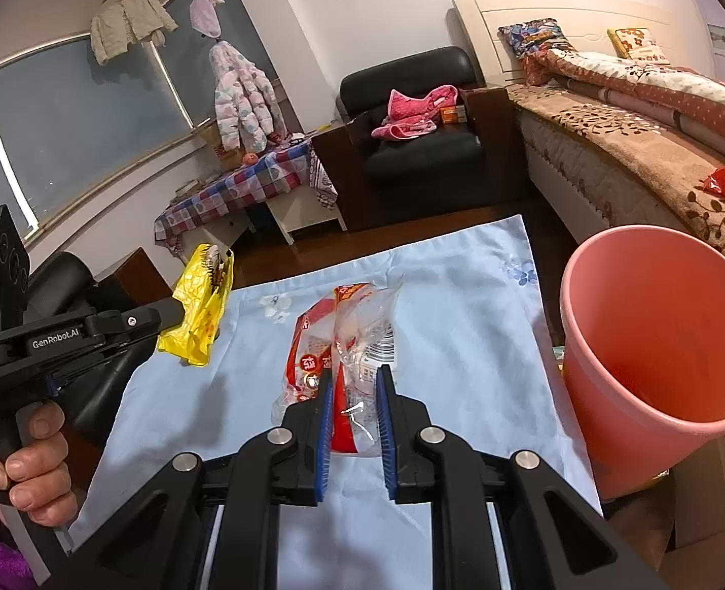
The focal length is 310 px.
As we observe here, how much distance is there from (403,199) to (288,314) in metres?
1.177

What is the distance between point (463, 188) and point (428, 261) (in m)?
1.125

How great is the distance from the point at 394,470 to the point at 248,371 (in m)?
0.290

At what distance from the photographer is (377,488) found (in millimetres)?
185

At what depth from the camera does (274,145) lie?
1.647m

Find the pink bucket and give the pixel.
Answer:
(657, 348)

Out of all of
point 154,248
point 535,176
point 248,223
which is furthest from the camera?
point 248,223

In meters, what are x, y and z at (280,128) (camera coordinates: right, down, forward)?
(-0.499, -1.021, 1.673)

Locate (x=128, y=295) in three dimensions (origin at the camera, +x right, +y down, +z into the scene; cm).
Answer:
(-87.8, 0.0, 93.1)

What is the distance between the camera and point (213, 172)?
1.867 m

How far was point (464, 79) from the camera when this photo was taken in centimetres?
138.1

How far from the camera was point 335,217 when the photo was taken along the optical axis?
1.639 metres

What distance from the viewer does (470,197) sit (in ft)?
4.351

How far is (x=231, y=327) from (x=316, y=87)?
73.52 inches

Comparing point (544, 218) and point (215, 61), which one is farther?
point (215, 61)

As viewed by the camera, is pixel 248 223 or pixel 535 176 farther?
pixel 248 223

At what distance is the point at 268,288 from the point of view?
0.419 metres

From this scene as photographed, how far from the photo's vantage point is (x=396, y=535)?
6.03 inches
